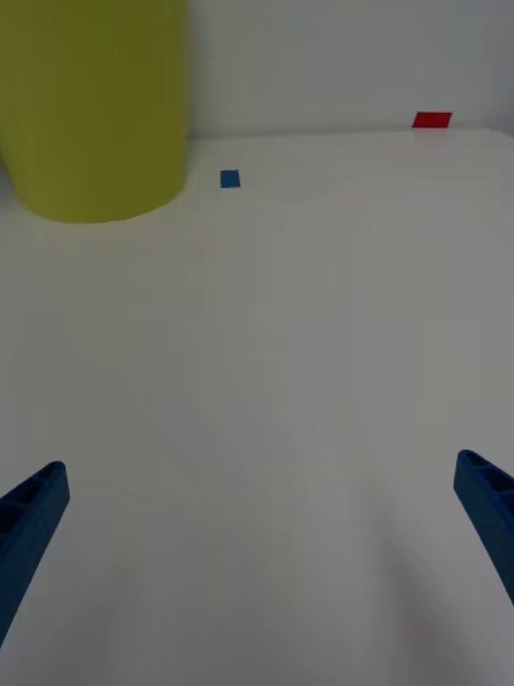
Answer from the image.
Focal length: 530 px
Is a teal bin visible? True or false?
False.

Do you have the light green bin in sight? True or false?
True.

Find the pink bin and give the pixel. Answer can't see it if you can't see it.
can't see it

